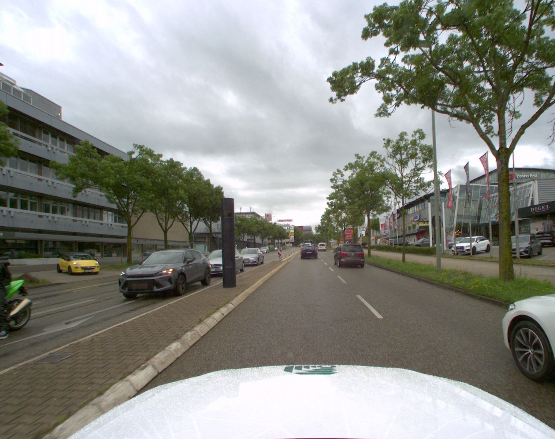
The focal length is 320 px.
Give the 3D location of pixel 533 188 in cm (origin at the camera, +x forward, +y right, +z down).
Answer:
(3716, 3188, -381)

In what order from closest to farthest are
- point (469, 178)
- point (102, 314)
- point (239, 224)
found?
point (102, 314), point (469, 178), point (239, 224)

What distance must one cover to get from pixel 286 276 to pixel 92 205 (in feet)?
132

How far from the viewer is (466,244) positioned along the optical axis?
84.2 feet

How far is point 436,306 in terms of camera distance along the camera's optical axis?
23.6 feet

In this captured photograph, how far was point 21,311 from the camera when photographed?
655cm

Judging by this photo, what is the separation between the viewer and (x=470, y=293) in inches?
339

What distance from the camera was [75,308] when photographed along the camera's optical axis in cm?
911

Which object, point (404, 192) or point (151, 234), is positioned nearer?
point (404, 192)

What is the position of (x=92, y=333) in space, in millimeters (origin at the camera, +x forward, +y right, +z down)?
(5967, -3307, 2060)

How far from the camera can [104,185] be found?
85.6 ft

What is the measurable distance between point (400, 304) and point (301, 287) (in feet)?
14.5

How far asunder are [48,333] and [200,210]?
3573 centimetres

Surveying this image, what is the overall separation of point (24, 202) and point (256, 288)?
38.8 m

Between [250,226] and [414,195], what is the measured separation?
5509 centimetres

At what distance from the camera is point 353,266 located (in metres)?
22.2

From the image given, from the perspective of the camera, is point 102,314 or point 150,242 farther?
point 150,242

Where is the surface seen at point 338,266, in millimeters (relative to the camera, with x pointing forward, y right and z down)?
(22096, 4415, 3297)

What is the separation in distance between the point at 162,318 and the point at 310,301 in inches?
148

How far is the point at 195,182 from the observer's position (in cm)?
3505

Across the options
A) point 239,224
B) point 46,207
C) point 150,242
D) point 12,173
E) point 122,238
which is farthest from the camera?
point 239,224

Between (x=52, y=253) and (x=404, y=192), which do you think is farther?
(x=52, y=253)

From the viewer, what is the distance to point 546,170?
67019mm
